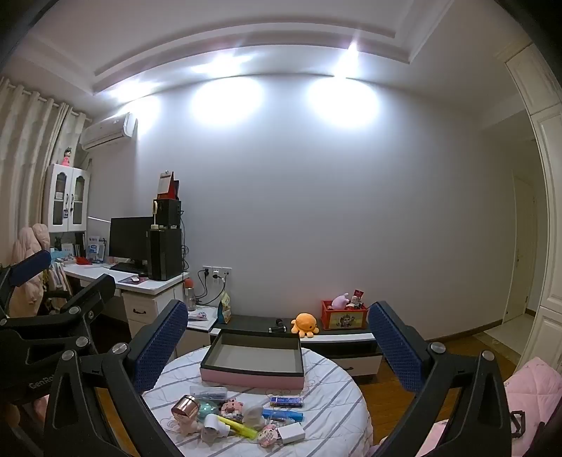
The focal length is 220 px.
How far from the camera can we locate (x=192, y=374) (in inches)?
19.73

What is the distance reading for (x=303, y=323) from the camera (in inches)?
54.23

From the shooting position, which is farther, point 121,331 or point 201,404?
point 121,331

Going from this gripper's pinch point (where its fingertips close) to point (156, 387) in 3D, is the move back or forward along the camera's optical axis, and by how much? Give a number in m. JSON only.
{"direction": "forward", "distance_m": 0.279}

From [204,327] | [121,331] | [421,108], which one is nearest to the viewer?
[204,327]

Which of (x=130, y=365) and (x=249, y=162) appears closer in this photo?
(x=130, y=365)

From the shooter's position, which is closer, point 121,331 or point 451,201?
point 451,201

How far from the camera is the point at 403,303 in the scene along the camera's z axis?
5.340 ft

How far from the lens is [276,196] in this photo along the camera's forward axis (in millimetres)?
1635

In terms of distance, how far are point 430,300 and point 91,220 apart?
3624mm

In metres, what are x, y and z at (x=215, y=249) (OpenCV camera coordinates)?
(-0.484, 0.062, 1.682)

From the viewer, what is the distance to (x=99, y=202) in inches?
68.81

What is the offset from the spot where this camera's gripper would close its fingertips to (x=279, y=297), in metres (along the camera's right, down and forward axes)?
(0.021, 0.405, 1.546)

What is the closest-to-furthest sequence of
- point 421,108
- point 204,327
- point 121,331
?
1. point 204,327
2. point 421,108
3. point 121,331

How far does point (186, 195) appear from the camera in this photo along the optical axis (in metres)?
1.674

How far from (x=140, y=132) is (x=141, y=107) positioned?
339 mm

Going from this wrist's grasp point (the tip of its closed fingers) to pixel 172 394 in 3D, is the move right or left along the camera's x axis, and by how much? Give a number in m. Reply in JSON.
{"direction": "left", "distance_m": 0.262}

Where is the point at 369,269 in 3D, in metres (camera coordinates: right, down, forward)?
(0.752, 0.225, 1.630)

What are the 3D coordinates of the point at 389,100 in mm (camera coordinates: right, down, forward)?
(1075, -1342, 1528)

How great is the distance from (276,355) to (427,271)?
1.673m

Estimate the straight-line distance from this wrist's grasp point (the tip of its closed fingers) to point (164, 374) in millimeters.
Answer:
581

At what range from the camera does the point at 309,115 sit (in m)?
1.585

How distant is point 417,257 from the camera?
1.602 m

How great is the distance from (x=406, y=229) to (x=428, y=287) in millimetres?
610

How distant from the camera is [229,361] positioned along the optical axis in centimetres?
59.4

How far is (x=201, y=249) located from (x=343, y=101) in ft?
5.825

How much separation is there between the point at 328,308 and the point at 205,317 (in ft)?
2.954
